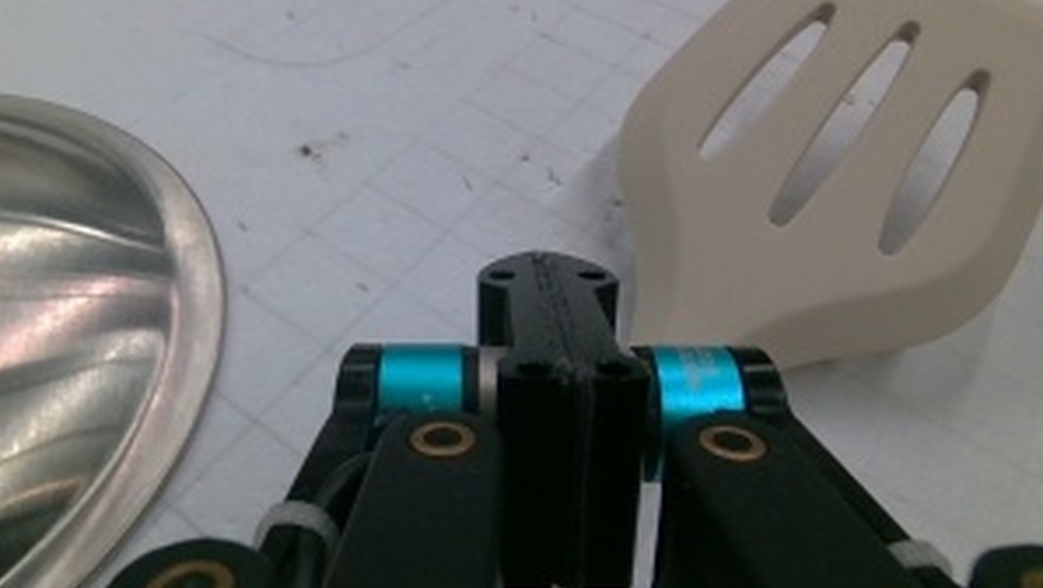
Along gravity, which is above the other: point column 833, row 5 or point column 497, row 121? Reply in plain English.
Of point column 833, row 5 and point column 497, row 121, point column 833, row 5 is higher.
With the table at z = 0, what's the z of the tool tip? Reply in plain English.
The tool tip's height over the table is 3.2 cm.
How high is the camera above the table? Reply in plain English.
The camera is 12.4 cm above the table.
